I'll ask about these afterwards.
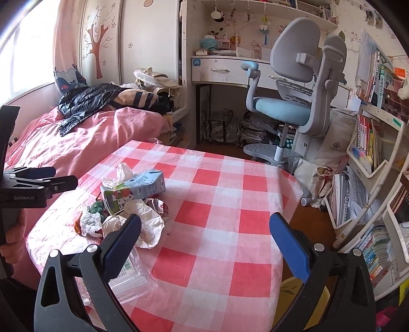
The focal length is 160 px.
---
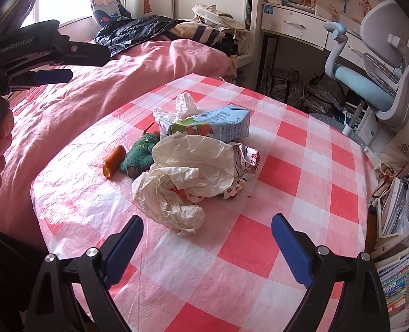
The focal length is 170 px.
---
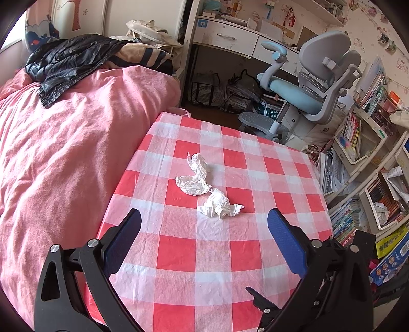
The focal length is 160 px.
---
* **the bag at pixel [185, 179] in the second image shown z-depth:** 6.0 inches
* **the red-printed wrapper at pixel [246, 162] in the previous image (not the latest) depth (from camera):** 7.2 inches
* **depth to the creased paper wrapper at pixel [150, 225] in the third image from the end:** 8.3 inches
